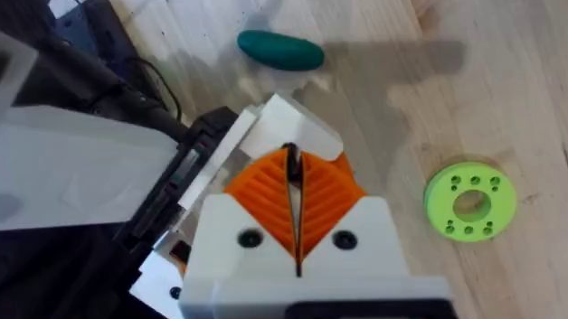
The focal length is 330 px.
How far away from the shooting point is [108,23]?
36.2 centimetres

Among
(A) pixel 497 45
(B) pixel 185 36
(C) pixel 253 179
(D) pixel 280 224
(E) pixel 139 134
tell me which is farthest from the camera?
(B) pixel 185 36

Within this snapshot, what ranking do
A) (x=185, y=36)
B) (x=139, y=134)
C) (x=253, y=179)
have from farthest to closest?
(x=185, y=36)
(x=139, y=134)
(x=253, y=179)

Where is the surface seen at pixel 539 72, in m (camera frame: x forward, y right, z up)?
(0.317, 0.249, 0.085)

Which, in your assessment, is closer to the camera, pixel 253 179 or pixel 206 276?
pixel 206 276

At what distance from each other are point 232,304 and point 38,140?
10.7cm

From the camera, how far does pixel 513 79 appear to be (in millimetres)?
322

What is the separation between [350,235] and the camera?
4.65 inches

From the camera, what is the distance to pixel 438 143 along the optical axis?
0.351m

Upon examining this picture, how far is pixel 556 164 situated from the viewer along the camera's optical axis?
0.337 m

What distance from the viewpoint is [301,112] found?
18.9 cm

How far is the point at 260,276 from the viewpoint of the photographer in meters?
0.102

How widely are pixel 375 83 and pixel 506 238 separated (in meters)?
0.229

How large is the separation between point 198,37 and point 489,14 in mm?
294

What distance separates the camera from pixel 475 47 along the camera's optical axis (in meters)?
0.320

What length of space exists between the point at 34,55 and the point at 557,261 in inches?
19.24

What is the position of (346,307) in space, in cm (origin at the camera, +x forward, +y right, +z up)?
(8.9, 1.7, -4.0)

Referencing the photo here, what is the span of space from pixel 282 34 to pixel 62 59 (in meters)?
0.211

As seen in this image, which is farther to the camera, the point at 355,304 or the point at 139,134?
the point at 139,134

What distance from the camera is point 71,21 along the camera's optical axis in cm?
36.9

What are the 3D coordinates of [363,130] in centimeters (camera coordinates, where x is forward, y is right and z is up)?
(36.1, 8.7, 3.2)

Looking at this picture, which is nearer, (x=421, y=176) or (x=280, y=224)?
(x=280, y=224)

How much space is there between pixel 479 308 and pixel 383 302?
0.398 metres
